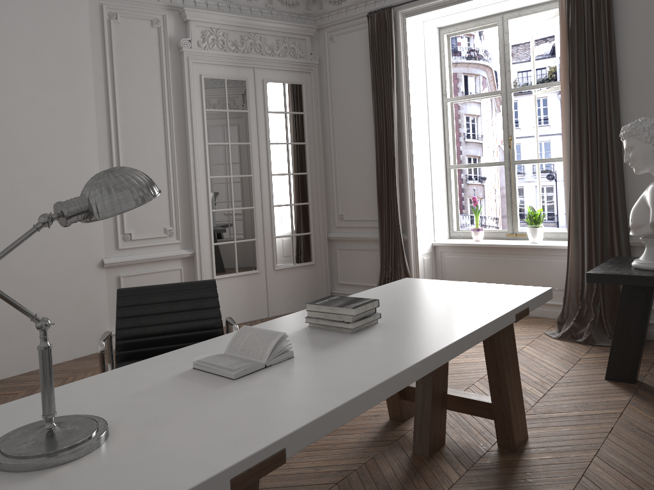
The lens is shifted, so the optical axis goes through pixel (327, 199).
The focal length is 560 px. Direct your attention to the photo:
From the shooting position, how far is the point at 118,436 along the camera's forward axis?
57.0 inches

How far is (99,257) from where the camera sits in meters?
5.02

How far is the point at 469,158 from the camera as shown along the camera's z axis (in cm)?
889

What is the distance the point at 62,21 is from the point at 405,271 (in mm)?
3906

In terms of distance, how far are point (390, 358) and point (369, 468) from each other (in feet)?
3.42

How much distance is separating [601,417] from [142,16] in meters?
4.86

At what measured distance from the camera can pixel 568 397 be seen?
11.2 feet

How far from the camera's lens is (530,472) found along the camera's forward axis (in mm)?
2580

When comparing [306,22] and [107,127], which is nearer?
[107,127]

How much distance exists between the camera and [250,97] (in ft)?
19.2

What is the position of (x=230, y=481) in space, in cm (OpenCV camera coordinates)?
(-22, 63, 126)

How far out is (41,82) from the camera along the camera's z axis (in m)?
4.66

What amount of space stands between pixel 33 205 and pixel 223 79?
215 centimetres

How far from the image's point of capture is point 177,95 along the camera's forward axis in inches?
215

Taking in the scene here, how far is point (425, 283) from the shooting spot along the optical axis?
10.9 ft

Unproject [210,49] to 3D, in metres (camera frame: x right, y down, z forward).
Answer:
(-1.16, -1.49, 5.61)

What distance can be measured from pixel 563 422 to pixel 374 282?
3.15 metres

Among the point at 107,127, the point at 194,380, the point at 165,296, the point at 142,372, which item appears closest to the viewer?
the point at 194,380

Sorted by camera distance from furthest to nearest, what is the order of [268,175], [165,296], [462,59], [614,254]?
[462,59] → [268,175] → [614,254] → [165,296]

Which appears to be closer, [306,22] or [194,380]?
[194,380]

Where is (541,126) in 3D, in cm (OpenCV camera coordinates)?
(318, -108, 836)

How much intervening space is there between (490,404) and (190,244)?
137 inches

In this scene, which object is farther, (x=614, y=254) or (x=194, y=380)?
(x=614, y=254)
